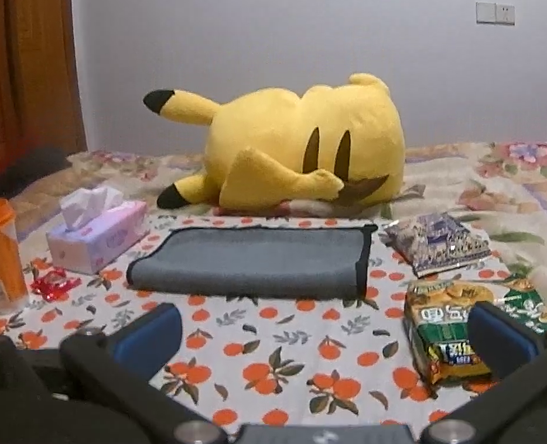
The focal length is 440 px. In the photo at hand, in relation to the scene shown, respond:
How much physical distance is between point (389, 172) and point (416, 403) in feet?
1.64

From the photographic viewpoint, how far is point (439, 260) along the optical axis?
52.1 centimetres

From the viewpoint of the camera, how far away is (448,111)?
166.8 cm

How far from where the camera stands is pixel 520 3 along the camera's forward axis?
1407 mm

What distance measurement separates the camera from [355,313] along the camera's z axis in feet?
1.49

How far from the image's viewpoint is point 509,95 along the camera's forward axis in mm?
1569

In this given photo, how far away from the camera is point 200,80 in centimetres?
187.0

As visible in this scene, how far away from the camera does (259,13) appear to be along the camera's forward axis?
169.5 cm

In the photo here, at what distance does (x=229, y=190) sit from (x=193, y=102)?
206 mm

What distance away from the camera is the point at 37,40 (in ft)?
5.43

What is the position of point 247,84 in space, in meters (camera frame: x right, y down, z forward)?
(-0.122, -0.597, 1.830)

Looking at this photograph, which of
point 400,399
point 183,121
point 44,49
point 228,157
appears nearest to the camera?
point 400,399

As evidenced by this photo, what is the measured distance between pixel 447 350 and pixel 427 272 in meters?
0.19

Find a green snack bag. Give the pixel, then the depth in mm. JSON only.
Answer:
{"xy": [448, 330], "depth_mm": 348}

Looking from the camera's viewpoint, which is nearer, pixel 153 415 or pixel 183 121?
pixel 153 415

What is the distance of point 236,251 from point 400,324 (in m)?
0.26

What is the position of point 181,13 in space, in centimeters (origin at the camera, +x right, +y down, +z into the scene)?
(-43.8, -92.9, 176.6)

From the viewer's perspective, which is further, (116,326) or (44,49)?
(44,49)
